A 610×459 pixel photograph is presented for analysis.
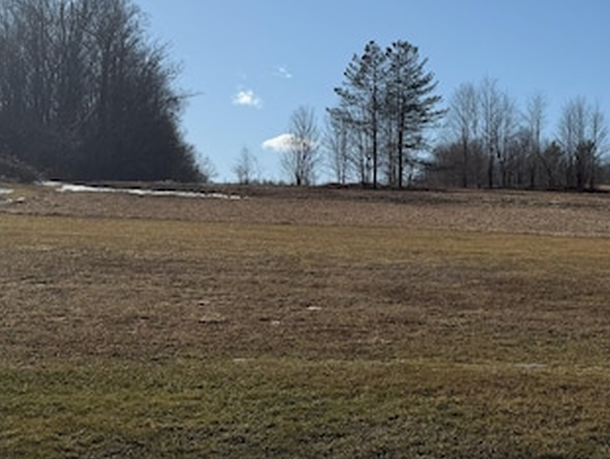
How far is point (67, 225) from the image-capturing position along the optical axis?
2131 centimetres

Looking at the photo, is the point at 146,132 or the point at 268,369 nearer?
the point at 268,369

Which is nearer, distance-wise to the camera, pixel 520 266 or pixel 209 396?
pixel 209 396

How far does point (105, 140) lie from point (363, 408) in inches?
2317

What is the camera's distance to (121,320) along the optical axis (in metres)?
8.71

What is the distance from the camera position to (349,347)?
760 centimetres

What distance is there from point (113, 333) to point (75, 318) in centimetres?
94

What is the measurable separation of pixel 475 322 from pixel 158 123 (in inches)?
2353

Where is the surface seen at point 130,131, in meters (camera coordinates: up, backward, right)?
(7.76, -63.96, -13.39)

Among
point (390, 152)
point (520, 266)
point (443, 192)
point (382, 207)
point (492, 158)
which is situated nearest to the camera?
point (520, 266)

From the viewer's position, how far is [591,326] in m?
8.78

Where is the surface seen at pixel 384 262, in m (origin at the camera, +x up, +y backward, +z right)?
(-0.61, -14.34, 1.46)

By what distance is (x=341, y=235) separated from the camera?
21.1 metres

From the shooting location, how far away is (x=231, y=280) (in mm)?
11812

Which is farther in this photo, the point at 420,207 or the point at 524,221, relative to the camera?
the point at 420,207

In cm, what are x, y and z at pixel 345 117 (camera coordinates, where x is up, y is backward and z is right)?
(854, -5985, 311)

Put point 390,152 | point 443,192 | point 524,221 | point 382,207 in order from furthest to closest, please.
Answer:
point 390,152
point 443,192
point 382,207
point 524,221

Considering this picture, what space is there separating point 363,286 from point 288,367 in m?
4.99

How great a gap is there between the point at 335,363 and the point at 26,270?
6804 mm

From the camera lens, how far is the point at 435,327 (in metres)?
8.68

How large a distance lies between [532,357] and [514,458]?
9.45 feet

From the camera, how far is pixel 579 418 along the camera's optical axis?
5248 mm

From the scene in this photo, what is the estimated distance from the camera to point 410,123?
58.3 meters
